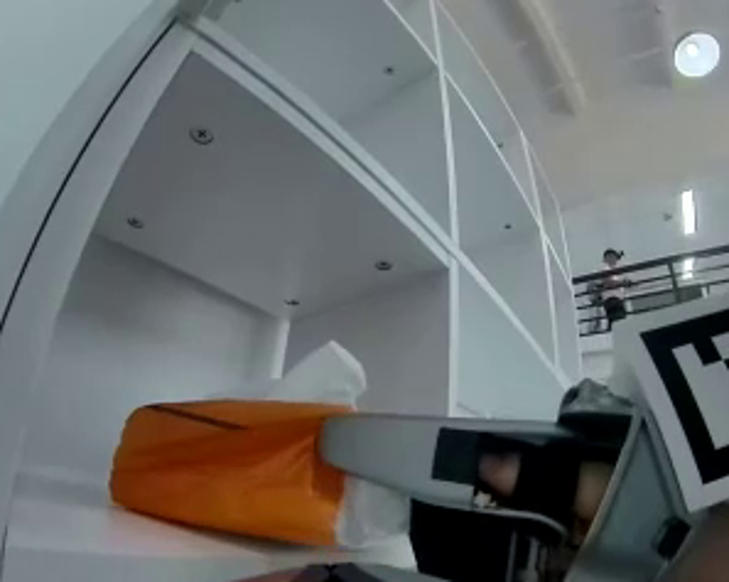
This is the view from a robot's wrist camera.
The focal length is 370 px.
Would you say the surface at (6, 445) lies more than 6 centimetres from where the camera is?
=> Yep.
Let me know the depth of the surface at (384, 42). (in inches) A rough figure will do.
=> 19
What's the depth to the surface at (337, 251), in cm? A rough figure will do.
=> 33
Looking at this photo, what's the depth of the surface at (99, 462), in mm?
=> 265
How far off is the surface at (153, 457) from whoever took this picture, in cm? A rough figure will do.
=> 16
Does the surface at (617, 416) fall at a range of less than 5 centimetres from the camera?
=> Nope.
